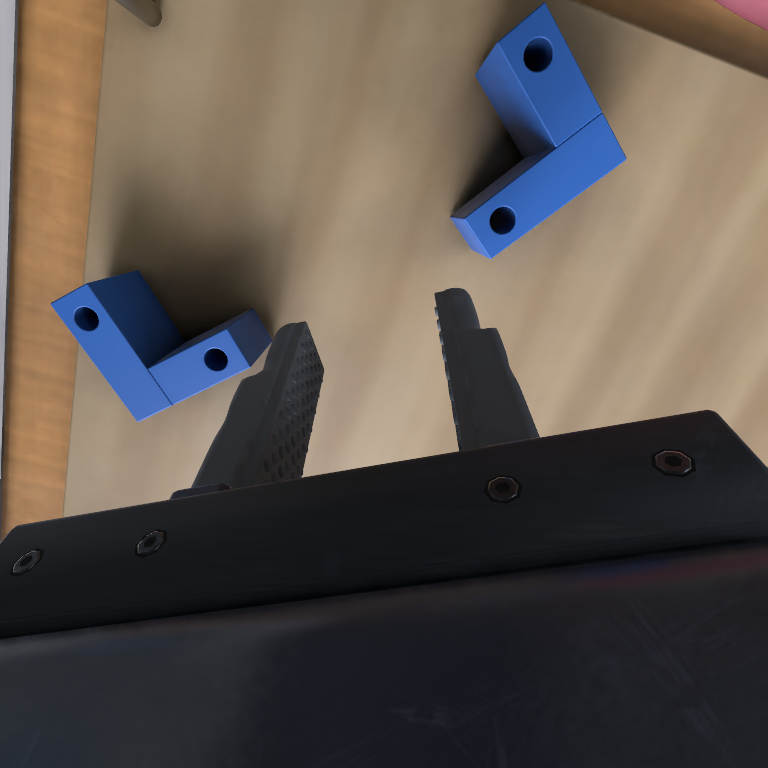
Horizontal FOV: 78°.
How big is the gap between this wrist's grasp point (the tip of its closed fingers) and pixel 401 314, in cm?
7.0

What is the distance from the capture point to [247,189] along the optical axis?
0.668 feet

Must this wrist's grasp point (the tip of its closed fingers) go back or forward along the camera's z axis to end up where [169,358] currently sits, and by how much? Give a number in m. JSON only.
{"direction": "forward", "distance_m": 0.033}

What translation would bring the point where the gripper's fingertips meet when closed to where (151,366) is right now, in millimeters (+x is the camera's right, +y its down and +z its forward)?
(-91, 10, 35)

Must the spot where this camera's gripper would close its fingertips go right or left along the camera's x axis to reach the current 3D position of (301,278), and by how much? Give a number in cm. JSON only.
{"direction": "left", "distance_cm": 3.5}

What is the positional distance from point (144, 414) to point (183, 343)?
4.2 centimetres

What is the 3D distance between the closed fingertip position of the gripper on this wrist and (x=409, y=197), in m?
0.082

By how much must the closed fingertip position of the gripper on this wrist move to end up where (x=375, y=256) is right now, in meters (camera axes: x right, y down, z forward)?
(-0.001, -0.041, 0.058)

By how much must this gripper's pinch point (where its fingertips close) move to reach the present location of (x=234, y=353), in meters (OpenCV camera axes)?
(-0.057, 0.005, 0.033)

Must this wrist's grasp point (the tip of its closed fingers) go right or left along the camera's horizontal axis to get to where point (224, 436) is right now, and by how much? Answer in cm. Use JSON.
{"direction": "left", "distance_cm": 3.4}

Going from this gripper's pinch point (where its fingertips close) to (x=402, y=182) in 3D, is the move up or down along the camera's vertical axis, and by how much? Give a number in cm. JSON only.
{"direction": "up", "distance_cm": 7.0}

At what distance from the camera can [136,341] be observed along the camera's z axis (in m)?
0.191

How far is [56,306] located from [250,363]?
7.6cm

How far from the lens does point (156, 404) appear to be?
19.6cm

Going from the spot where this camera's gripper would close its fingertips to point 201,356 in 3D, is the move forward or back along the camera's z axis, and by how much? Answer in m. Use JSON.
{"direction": "forward", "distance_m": 0.033}

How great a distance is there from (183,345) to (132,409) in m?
0.035

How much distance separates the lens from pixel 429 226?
209 millimetres

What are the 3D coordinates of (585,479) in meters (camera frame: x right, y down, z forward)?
(0.025, 0.012, 0.059)

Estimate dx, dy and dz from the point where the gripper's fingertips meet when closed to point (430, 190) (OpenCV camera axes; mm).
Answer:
(23, -67, 48)

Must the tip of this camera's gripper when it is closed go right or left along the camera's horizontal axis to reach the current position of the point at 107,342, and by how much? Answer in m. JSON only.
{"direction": "left", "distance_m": 0.107}
